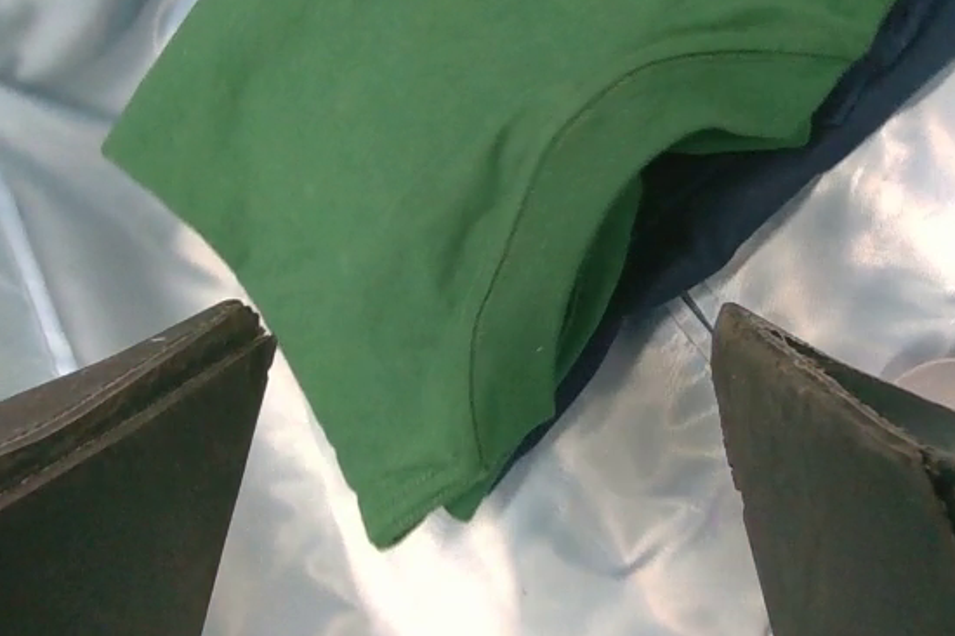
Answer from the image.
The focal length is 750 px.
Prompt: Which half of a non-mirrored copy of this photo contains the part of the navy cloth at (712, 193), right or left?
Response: right

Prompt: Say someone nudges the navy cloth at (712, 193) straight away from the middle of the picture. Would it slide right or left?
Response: right

